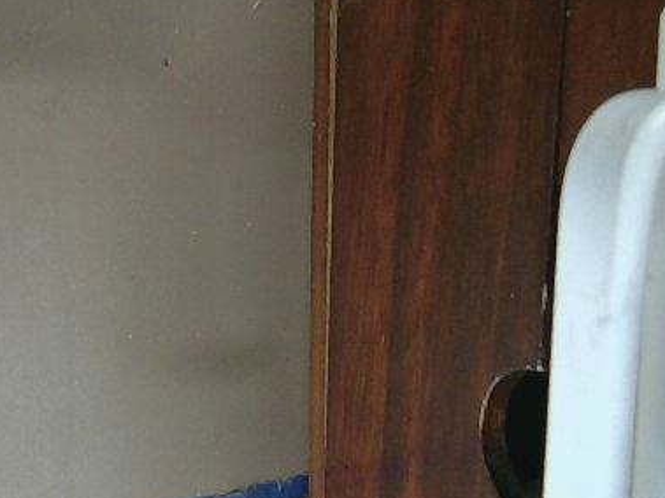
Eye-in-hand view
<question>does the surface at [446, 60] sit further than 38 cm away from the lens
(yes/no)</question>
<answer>no</answer>
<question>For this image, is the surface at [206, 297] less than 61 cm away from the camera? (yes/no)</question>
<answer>yes</answer>
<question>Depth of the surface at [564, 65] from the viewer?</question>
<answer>17.9 cm</answer>
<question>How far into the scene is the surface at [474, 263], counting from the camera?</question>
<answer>21.1 cm</answer>
